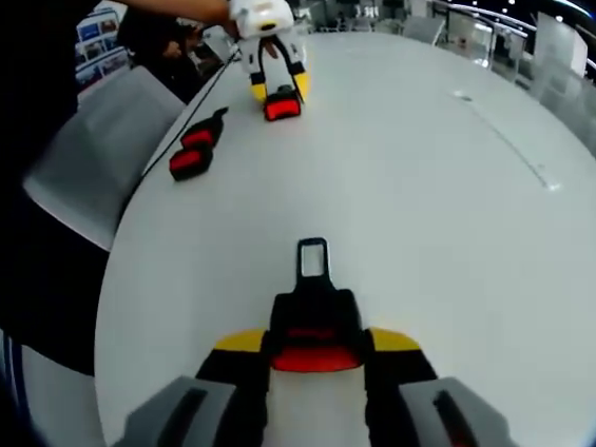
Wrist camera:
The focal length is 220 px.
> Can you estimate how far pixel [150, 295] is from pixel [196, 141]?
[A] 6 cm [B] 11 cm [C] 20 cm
C
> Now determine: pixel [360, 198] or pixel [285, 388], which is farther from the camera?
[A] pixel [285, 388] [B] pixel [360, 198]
B
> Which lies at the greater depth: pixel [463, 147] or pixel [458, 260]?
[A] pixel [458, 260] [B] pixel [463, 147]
B
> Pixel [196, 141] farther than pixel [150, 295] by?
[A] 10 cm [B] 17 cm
A
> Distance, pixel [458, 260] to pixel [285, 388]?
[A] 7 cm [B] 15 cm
B
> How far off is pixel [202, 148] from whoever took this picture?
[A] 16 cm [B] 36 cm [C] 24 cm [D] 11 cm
C
